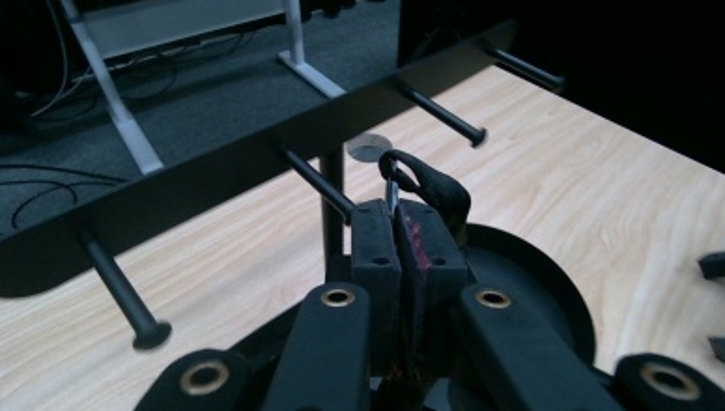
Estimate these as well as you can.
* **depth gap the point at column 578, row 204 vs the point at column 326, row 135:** 23.0 cm
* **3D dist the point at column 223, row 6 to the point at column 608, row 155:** 146.0 cm
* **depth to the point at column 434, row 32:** 134.8 cm
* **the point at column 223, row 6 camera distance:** 147.5 cm
